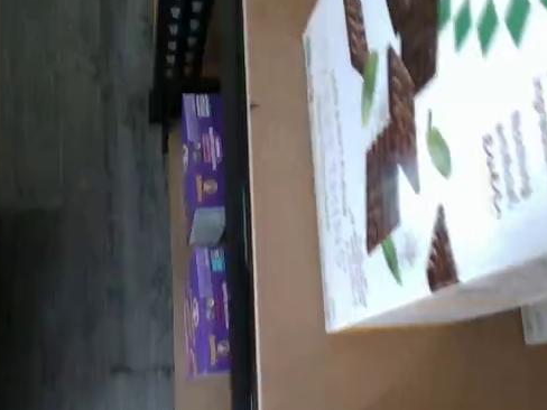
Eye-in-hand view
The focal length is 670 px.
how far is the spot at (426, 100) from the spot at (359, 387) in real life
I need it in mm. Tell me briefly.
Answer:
Measured point to point, the spot at (359, 387) and the spot at (426, 100) are 146 millimeters apart.
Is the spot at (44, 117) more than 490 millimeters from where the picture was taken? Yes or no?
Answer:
yes
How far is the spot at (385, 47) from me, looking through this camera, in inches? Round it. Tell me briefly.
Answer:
From the lens, the spot at (385, 47) is about 8 inches away.
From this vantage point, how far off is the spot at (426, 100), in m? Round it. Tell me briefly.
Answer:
The camera is separated from the spot at (426, 100) by 0.18 meters.
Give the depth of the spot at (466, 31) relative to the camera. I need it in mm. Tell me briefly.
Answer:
From the viewpoint of this photo, the spot at (466, 31) is 160 millimeters away.
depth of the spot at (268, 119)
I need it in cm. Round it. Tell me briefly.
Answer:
The camera is separated from the spot at (268, 119) by 31 centimeters.
